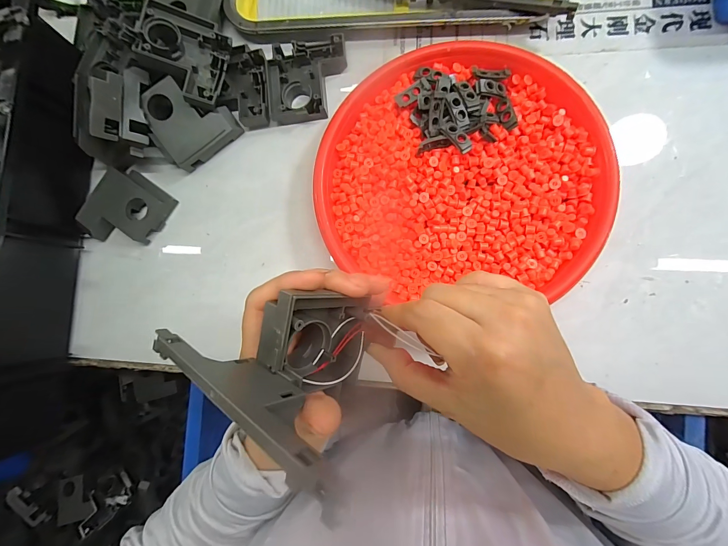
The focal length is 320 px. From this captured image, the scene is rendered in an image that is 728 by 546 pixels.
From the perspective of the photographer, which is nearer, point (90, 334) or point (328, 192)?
point (328, 192)

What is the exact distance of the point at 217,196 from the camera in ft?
1.129

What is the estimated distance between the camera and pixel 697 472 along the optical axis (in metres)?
0.189

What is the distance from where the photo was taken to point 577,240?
27.0cm

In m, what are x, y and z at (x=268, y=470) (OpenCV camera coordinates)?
(-0.063, 0.130, 0.210)

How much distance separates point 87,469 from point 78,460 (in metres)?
0.025

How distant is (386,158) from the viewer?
0.293 m

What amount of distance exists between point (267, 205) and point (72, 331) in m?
0.254

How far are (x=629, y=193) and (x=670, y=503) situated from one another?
0.244 meters

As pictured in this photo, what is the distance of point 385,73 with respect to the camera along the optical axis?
300mm

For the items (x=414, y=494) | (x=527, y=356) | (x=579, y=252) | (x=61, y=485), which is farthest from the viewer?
(x=61, y=485)

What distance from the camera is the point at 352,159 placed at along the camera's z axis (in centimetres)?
30.7

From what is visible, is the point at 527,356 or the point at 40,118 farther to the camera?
the point at 40,118

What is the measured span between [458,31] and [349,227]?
0.238 m

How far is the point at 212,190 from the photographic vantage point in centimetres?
34.5

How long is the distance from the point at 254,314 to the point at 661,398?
1.133 ft

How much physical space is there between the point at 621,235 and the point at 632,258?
0.072 feet

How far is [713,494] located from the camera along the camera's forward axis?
0.188 m

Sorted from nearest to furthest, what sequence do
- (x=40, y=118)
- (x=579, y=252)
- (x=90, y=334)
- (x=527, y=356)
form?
(x=527, y=356) → (x=579, y=252) → (x=40, y=118) → (x=90, y=334)

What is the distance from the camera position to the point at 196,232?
0.347 m

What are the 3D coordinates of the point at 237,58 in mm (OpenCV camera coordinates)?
(-132, -224, 335)

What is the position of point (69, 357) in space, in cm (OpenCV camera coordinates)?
(-31.5, 9.0, 34.4)

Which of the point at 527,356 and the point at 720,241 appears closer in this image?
the point at 527,356
